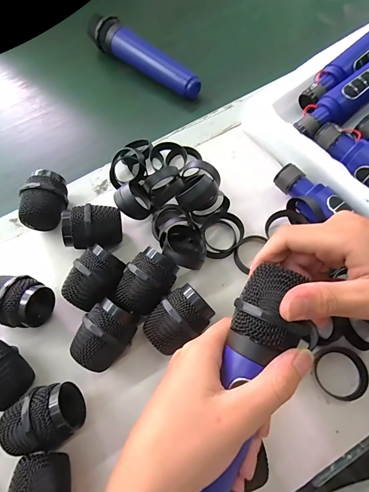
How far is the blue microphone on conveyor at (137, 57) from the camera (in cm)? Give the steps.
Edges: (90, 20), (196, 98)
Actual size ≈ 19.1 cm
Apparent size = √((196 - 90)² + (98 - 20)²) = 132 px
Focal length ≈ 320 px
Distance from the camera = focal length × actual size / apparent size = 320 × 19.1 / 132 = 46.3 cm
